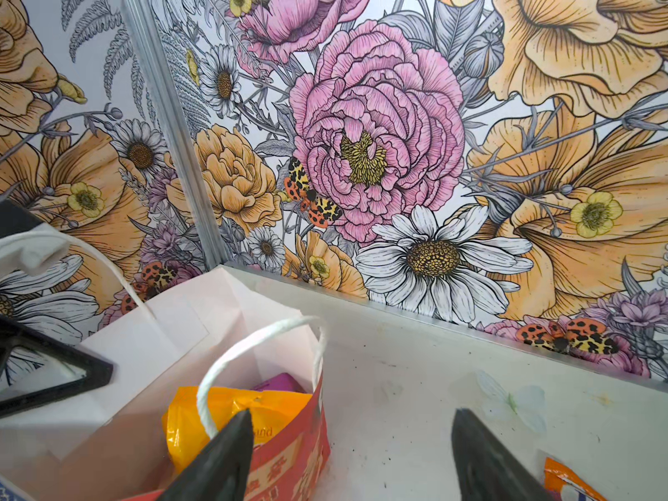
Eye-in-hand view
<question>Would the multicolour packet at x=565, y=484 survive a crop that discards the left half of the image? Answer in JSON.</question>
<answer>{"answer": "yes"}</answer>
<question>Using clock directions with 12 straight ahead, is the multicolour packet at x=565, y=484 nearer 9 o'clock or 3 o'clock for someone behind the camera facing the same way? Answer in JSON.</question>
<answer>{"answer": "3 o'clock"}</answer>
